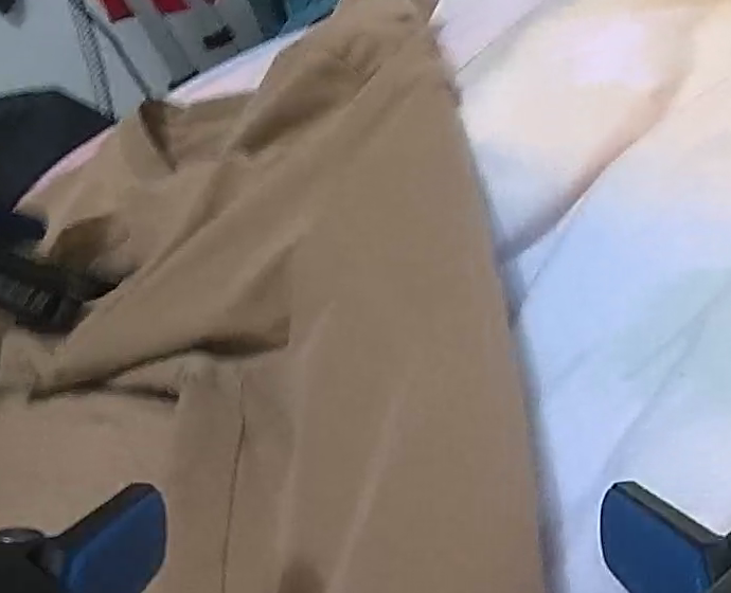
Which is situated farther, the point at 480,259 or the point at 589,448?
the point at 480,259

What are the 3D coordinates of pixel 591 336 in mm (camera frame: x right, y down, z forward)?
(67, 12, 225)

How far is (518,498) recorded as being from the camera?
0.586ft

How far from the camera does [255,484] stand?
219mm

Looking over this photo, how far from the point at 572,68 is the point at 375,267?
0.461 ft

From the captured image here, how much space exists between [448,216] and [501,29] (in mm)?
163

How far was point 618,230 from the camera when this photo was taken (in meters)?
0.257

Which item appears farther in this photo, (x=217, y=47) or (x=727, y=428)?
(x=217, y=47)

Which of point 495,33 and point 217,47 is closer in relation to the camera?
point 495,33

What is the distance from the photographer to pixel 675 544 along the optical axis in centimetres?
10.5

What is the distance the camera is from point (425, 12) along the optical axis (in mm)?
392

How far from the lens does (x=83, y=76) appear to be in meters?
1.591

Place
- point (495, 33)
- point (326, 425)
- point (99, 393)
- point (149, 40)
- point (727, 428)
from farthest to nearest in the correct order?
point (149, 40)
point (495, 33)
point (99, 393)
point (326, 425)
point (727, 428)

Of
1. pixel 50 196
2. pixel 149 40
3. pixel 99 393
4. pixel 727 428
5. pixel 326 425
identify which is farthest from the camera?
pixel 149 40

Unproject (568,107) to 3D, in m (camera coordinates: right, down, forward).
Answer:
(0.082, -0.077, 0.306)

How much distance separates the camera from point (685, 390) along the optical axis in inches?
7.72

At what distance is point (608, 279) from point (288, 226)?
0.112 metres

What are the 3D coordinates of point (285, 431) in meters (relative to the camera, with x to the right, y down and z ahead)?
(-0.024, 0.040, 0.229)

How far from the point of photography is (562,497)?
0.617 ft

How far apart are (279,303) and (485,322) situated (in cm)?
7.4

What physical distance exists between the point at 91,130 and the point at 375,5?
0.323m

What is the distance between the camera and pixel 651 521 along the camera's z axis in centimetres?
11.2

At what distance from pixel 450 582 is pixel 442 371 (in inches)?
2.52
